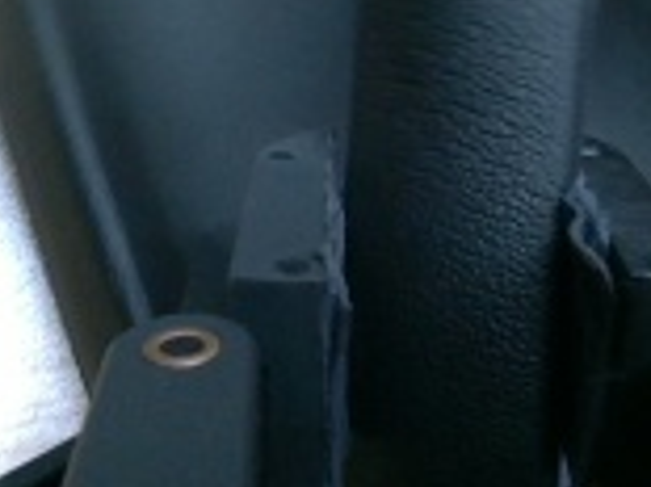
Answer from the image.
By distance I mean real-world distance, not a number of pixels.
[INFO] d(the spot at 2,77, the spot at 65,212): 24 mm
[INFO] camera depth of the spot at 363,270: 93 mm
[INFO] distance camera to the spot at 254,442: 65 mm
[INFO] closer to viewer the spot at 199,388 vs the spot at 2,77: the spot at 199,388
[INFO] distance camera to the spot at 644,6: 163 mm
